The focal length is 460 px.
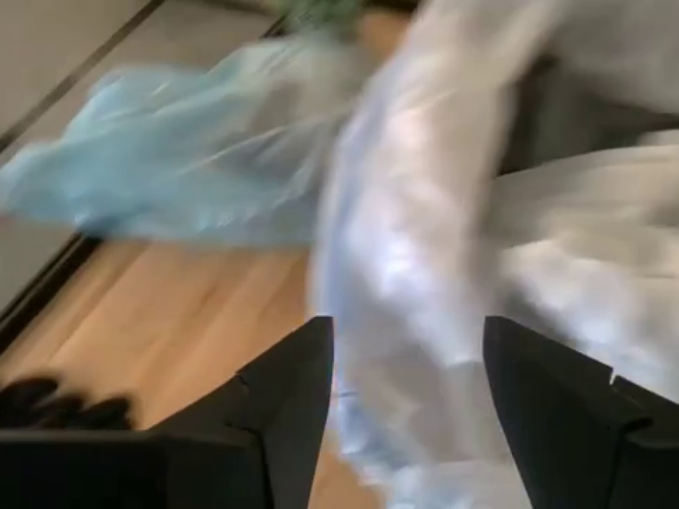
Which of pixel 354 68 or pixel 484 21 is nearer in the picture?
pixel 484 21

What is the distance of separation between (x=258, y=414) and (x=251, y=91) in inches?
18.37

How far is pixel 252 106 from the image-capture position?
0.473 meters

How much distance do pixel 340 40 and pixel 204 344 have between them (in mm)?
425

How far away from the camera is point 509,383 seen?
8.6 cm

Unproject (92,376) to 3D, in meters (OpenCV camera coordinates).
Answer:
(-0.246, 0.122, 0.466)

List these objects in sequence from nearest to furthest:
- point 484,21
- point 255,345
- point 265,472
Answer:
point 265,472
point 484,21
point 255,345

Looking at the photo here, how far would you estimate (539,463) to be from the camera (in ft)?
0.250

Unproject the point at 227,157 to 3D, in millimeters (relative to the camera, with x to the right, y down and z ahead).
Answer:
(-109, -95, 455)

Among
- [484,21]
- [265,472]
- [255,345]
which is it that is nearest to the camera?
[265,472]

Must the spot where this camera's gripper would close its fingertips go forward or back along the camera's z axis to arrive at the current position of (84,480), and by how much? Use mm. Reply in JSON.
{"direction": "back", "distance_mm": 73}

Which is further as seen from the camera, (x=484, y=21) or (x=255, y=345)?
(x=255, y=345)

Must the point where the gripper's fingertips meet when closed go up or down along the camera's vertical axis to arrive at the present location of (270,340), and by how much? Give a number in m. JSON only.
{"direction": "down", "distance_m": 0.065}

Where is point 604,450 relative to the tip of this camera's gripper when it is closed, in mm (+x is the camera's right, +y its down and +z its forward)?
(19, 6, -50)

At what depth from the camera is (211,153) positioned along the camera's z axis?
467 mm

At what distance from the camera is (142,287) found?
51.0 cm

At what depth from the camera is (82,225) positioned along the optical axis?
513mm

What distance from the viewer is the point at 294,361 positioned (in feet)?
0.261

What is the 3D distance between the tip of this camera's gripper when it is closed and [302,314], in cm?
36.4

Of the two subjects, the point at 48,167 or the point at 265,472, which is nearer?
the point at 265,472

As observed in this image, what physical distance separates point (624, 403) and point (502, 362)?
0.095 feet

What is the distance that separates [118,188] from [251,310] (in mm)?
184

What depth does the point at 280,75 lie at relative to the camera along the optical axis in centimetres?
48.6

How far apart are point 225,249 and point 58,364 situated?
203mm

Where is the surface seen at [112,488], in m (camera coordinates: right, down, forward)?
(-0.017, 0.018, 0.036)

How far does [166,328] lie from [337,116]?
0.277 metres

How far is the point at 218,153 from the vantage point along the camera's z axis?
46.3 cm
